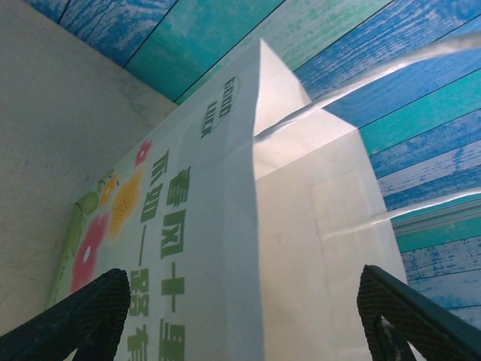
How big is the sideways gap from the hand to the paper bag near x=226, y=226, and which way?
0.6 centimetres to the left
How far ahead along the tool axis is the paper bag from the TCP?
1.9 centimetres
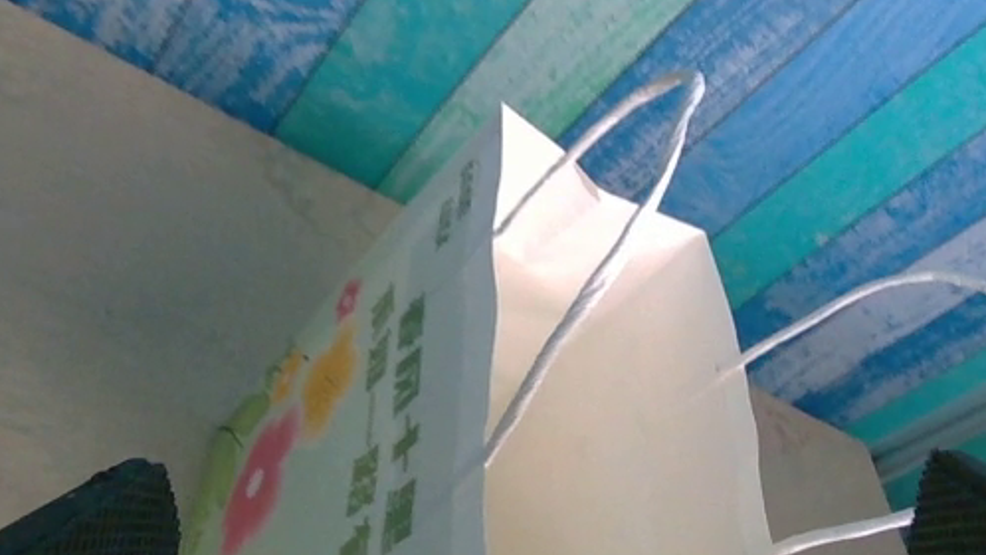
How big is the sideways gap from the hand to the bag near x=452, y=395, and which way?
2.5 centimetres to the left
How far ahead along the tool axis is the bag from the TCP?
10.2 centimetres
